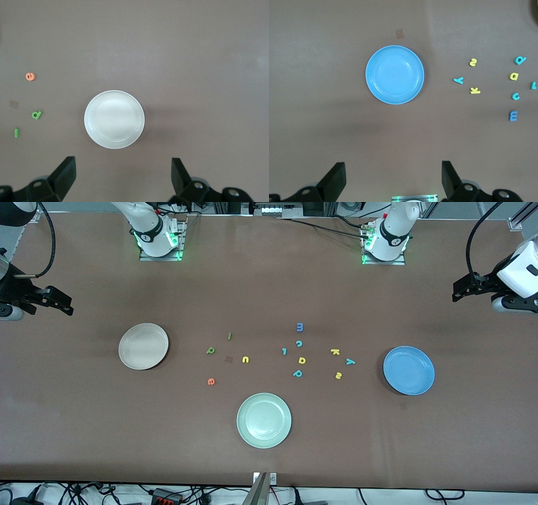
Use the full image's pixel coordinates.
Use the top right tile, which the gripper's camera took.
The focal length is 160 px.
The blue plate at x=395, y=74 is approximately 7.8 in in width.
